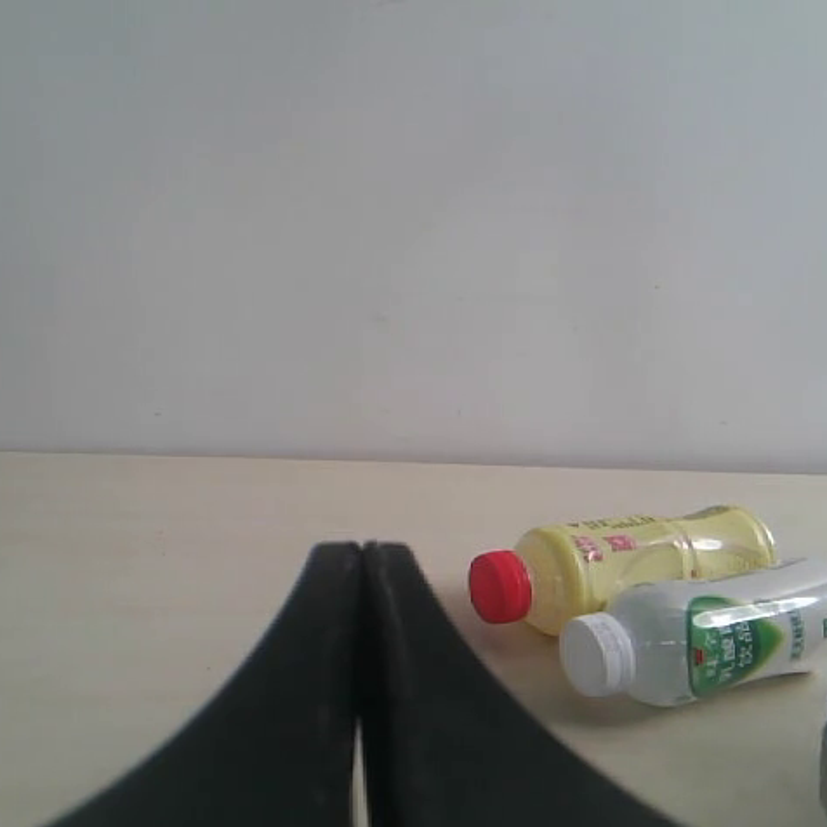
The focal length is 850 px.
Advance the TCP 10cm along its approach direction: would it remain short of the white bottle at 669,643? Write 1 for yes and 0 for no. 1
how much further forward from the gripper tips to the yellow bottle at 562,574 Something like 32cm.
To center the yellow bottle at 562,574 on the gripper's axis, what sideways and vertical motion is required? Move the gripper 11cm to the right and 20cm down.
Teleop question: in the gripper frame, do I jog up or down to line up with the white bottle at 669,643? In the gripper's frame, pointing straight at the white bottle at 669,643 requires the gripper to move down.
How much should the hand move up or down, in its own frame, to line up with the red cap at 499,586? The gripper's vertical error to the red cap at 499,586, expressed in its own frame, is 21cm down.
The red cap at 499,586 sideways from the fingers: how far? 8cm to the right, roughly.
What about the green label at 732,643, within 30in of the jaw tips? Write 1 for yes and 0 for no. 1
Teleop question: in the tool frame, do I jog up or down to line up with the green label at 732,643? To aim directly at the green label at 732,643, the end effector must shift, in its own frame, down.
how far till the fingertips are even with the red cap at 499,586 32cm forward.
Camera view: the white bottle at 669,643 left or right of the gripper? Should be right.
